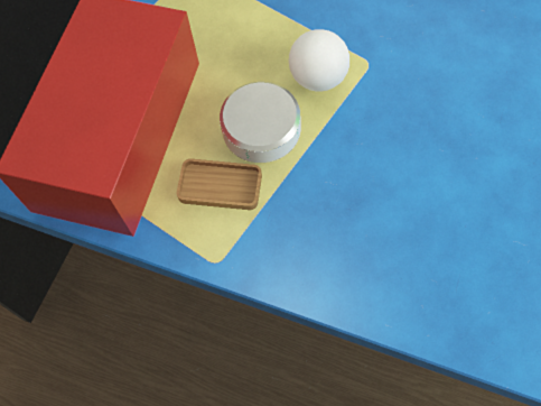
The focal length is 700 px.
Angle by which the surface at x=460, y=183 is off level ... 0°
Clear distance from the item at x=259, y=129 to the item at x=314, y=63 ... 1.6 centimeters
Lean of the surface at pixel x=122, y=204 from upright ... 0°
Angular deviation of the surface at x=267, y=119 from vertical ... 90°
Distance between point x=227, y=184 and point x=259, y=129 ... 6.6 centimeters
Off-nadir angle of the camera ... 24°
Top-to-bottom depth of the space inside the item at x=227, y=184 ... 0.8 centimeters
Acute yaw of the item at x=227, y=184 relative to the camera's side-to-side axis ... 7°
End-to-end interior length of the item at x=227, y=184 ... 7.8 centimeters
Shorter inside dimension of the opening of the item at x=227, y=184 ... 4.1 centimeters
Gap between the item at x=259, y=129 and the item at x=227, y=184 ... 0.5 centimeters
